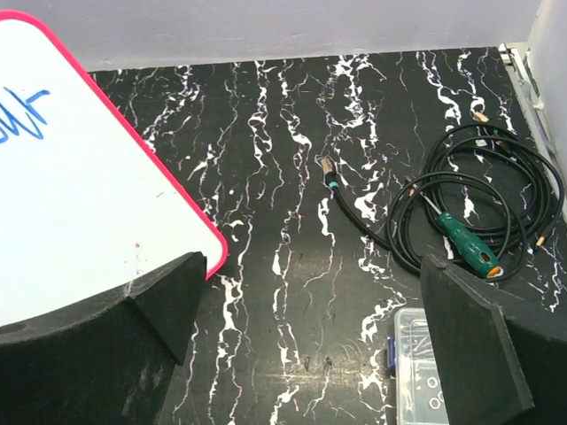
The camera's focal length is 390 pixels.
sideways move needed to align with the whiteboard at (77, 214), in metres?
left: 0.207

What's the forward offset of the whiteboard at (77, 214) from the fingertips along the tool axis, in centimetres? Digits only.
13.2

